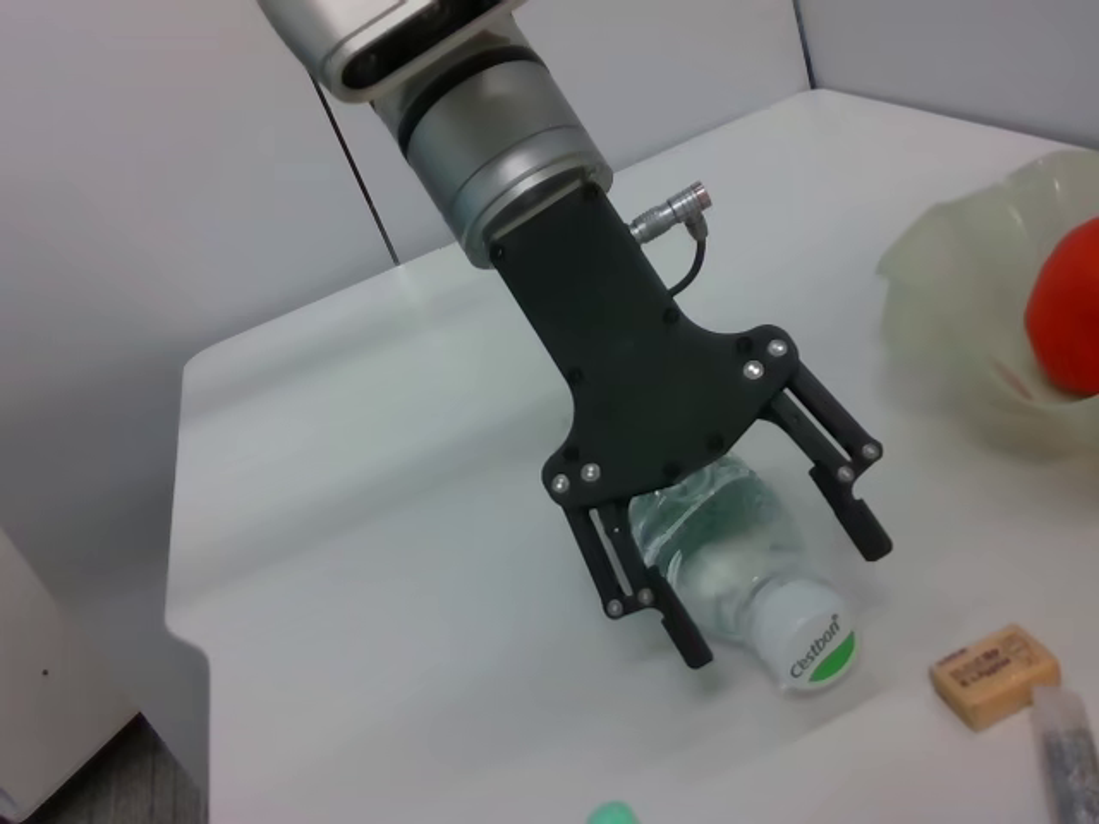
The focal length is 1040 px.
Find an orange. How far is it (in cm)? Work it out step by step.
Position in the image: (1068, 309)
Edge pixels: (1062, 239), (1062, 392)
Size in pixels = 392 - 239 = 153 px
Real size ≈ 6.3 cm
Depth = focal length * real size / size in pixels = 1040 * 6.3 / 153 = 42.8 cm
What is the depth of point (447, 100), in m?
0.316
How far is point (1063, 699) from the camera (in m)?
0.316
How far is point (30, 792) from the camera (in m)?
1.614
